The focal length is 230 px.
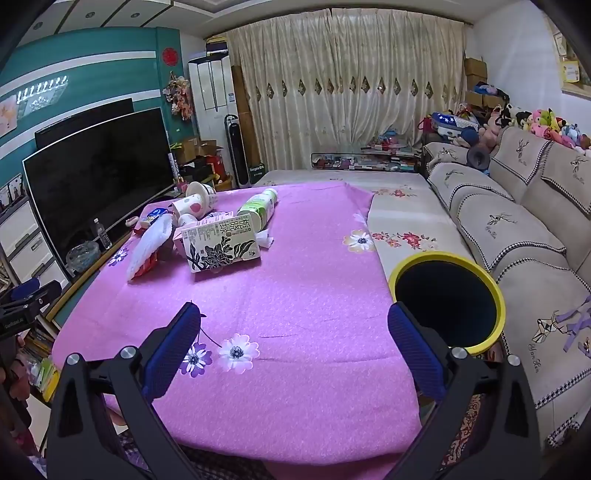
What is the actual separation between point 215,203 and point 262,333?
0.389 metres

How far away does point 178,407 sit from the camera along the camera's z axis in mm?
176

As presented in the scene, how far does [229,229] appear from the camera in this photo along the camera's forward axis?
0.349 m

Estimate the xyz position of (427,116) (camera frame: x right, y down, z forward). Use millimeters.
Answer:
(1591, -1495, 2056)

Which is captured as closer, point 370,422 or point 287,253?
point 370,422

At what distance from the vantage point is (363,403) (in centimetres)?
17.4

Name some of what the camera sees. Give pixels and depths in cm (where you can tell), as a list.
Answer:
- spotted paper cup (190, 207): 49.5 cm
- beige sofa (517, 236)
- floral sheet (398, 218): 144.1 cm

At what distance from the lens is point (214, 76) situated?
2.052 meters

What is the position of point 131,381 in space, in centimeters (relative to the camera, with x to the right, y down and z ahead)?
(-5.2, 4.4, 4.9)

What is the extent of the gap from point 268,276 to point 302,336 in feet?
0.397

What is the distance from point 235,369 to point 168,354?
0.581ft

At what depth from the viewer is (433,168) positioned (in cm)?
168.4

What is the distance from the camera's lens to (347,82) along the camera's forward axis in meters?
2.209

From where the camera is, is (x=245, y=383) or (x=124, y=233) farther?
(x=124, y=233)

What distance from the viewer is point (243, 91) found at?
2.504 meters

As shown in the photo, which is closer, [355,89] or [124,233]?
[124,233]

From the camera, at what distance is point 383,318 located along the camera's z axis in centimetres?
25.7

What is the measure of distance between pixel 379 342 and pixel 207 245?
282mm
